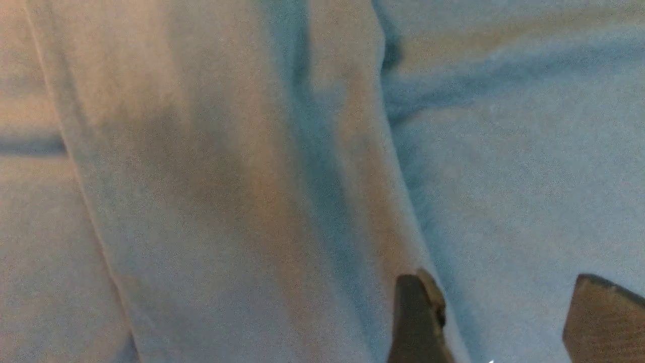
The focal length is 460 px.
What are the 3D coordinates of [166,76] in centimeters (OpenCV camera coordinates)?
(-7.7, -5.3, 21.3)

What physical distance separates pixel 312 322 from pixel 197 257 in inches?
2.55

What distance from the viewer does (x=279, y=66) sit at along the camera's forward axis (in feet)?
0.71

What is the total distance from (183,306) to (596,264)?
0.21 metres

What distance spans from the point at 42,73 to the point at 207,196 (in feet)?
0.31

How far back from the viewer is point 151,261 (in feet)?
0.72

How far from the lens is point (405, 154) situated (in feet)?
0.73

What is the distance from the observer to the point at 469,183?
8.88 inches

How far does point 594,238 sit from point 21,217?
0.28 meters

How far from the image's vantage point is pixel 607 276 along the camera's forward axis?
0.23 m

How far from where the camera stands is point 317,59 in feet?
0.71

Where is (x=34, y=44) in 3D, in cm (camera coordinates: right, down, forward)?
(-13.6, -6.7, 21.0)

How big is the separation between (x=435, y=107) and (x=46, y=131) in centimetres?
18.3

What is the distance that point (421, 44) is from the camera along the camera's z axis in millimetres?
217

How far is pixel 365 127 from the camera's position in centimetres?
22.1

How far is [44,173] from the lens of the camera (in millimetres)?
215

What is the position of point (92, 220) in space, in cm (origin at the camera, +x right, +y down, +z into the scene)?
(-11.3, 1.4, 21.8)
